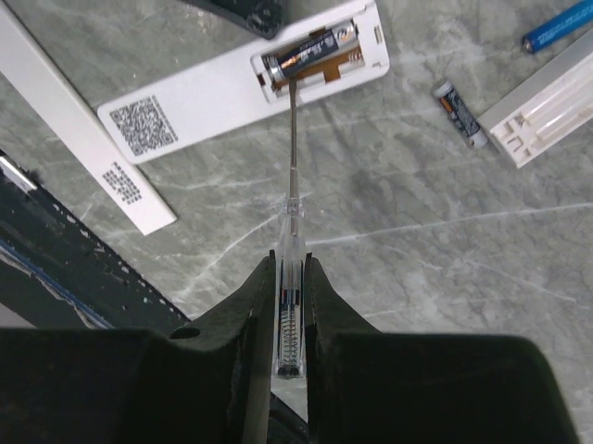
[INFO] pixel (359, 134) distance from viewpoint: 0.208 m
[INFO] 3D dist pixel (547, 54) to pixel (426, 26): 0.063 m
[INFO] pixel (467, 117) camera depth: 0.191 m
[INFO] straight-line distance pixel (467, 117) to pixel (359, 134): 0.058 m
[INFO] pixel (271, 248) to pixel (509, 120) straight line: 0.161 m
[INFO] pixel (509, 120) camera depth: 0.177 m
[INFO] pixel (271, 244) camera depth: 0.253 m
